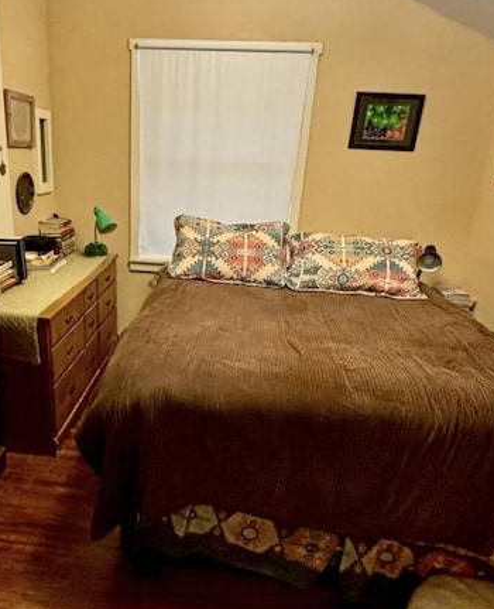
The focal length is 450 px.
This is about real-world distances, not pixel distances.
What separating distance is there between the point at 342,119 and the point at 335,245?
89 centimetres

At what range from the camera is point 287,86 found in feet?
9.38

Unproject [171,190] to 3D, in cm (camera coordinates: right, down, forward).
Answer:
(-54, -80, 303)

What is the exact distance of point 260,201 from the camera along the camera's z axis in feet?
10.2

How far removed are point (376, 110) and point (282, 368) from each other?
2101mm

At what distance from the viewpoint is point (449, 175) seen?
310 centimetres

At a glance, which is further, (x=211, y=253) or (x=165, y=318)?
(x=211, y=253)

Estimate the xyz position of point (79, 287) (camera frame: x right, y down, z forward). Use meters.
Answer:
(-0.88, -0.09, 2.24)

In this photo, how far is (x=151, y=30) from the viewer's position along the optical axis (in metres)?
2.70

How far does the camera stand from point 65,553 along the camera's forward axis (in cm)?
162

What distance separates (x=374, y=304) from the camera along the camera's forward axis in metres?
2.43

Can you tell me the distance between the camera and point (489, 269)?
3014 millimetres

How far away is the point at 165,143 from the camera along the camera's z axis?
2.92 m

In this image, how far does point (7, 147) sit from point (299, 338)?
182 cm

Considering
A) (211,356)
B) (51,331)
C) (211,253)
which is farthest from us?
(211,253)

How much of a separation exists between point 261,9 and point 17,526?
9.97 feet

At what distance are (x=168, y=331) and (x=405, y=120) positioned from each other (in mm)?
2172

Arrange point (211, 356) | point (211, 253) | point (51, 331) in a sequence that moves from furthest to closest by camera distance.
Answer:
point (211, 253), point (51, 331), point (211, 356)

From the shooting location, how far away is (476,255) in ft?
10.4

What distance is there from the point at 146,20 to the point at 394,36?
5.01 ft

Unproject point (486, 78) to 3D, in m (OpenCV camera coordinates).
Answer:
(1.41, -1.38, 2.91)

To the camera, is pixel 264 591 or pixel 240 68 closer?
pixel 264 591

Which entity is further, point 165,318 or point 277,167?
point 277,167
